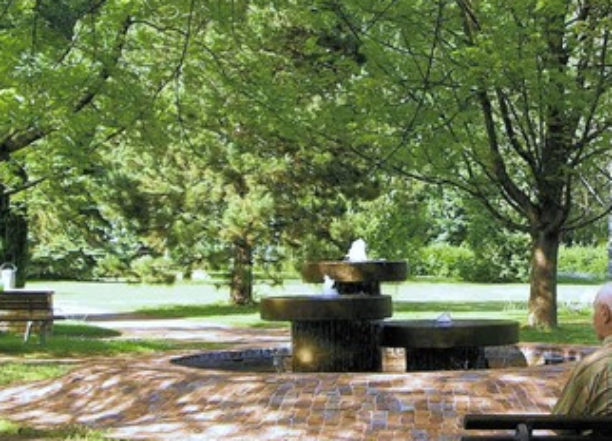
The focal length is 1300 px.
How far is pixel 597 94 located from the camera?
18263mm

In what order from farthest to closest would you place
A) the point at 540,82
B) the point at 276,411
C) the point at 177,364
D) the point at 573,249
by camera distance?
the point at 573,249
the point at 540,82
the point at 177,364
the point at 276,411

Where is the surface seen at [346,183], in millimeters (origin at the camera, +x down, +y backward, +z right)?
(-859, -30210, 948)

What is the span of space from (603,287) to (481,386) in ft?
16.8

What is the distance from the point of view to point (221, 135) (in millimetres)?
29907

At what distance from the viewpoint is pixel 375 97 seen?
19235 millimetres

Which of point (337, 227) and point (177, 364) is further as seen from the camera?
point (337, 227)

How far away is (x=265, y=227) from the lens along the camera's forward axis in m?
29.7

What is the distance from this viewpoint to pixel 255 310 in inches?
1243

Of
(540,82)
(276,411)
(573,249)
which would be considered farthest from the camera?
(573,249)

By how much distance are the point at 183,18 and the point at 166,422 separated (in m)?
8.35

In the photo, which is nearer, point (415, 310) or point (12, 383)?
point (12, 383)

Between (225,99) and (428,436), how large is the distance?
13.1 meters

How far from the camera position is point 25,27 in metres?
19.6

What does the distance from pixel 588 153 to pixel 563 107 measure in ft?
6.28

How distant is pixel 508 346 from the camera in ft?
46.8

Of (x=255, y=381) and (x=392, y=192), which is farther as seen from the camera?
(x=392, y=192)

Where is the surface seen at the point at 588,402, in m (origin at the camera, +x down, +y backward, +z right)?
(0.84, -5.99, 1.30)

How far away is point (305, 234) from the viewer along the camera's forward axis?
98.3 ft

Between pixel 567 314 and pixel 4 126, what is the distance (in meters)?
13.3

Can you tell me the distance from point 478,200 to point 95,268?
29283 mm

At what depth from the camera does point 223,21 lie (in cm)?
1108

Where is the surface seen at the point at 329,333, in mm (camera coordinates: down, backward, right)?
(1207, -14002, 257)
